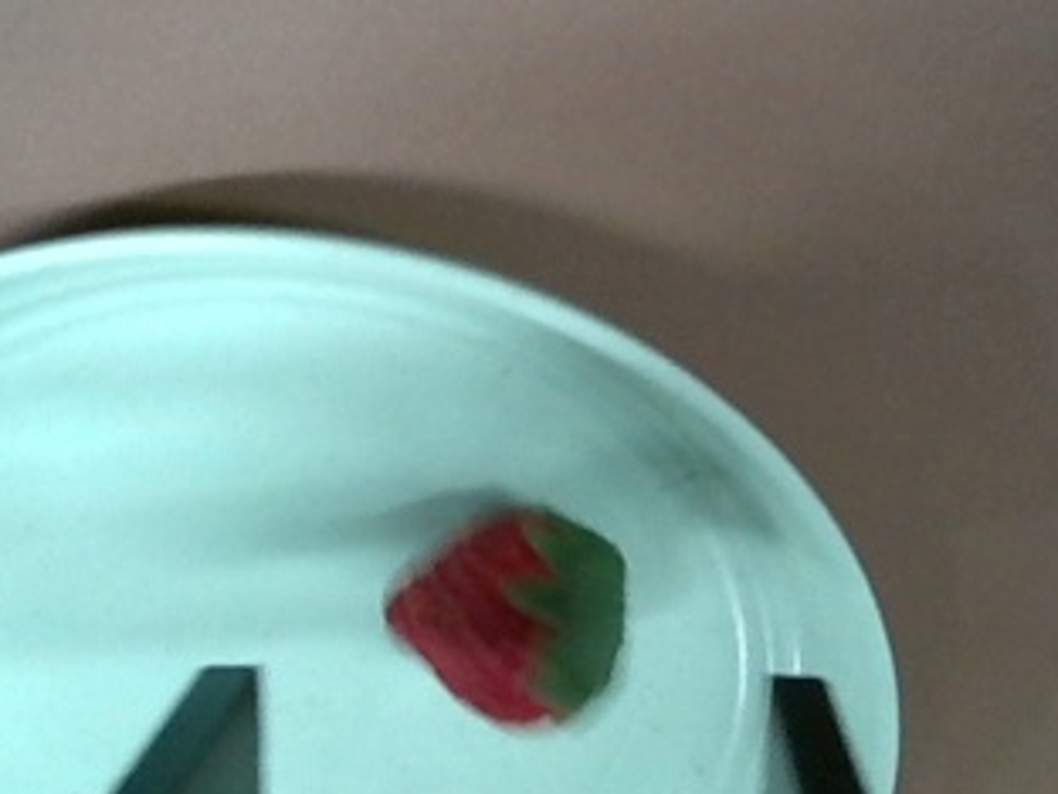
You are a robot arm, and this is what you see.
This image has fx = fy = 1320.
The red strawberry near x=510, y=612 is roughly 3 centimeters across.
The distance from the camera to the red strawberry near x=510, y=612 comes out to 19 centimeters.
